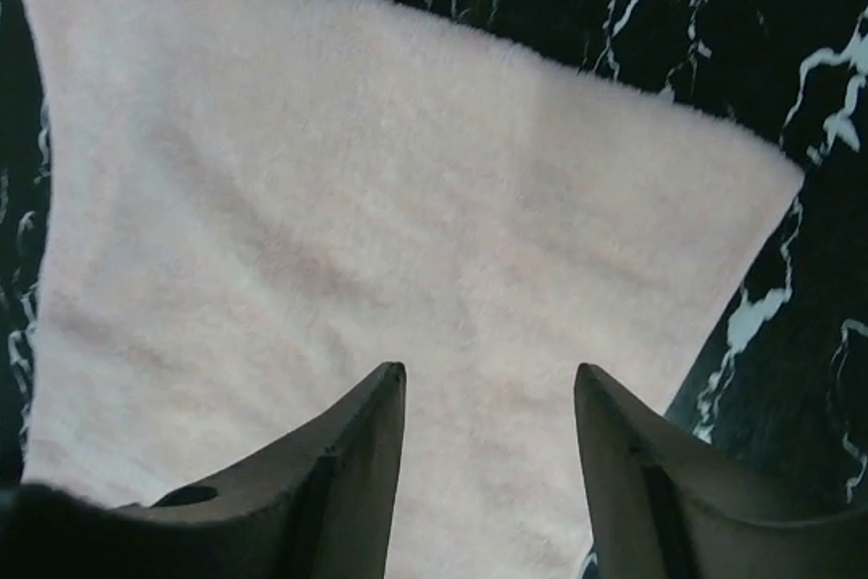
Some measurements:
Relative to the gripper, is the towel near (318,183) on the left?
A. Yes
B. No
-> A.
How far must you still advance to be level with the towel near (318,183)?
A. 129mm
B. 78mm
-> A.
